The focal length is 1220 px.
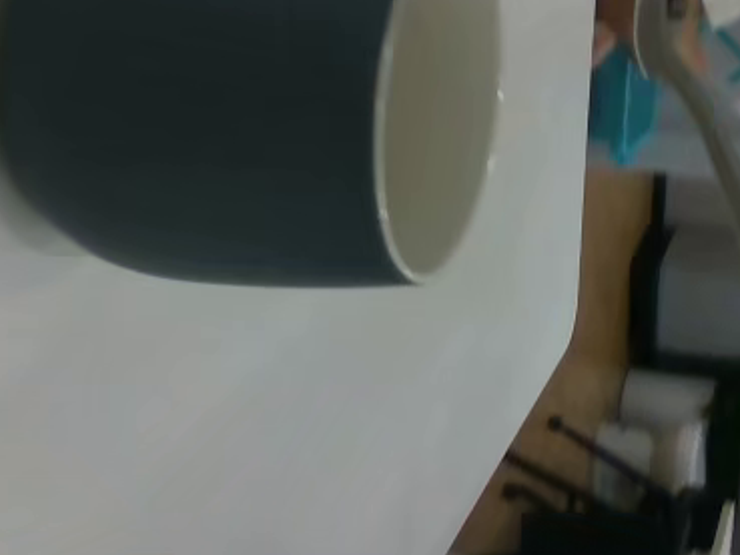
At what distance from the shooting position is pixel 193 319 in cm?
36.7

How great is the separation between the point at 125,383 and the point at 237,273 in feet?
0.289

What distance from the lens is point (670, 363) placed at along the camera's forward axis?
5.064 meters

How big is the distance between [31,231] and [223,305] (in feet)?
0.329

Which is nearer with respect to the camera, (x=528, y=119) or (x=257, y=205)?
(x=257, y=205)

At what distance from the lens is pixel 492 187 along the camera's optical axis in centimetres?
64.7

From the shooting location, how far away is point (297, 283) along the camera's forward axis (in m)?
0.264

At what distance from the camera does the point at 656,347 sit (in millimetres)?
5055

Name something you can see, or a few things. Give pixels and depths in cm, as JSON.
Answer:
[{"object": "cup", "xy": [233, 75], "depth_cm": 23.8}]

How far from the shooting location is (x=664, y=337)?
5.014 metres

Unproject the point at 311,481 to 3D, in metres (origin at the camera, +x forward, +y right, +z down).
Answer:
(0.470, -0.022, 0.078)

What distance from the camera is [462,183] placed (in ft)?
0.965

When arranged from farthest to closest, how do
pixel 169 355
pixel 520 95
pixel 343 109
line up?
pixel 520 95
pixel 169 355
pixel 343 109

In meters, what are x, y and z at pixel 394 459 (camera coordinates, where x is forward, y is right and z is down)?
(0.558, 0.011, 0.083)

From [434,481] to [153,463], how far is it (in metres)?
0.283

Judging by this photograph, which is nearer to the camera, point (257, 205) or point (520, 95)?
point (257, 205)

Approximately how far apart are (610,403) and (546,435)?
884 mm

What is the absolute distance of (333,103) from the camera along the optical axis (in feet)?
0.759
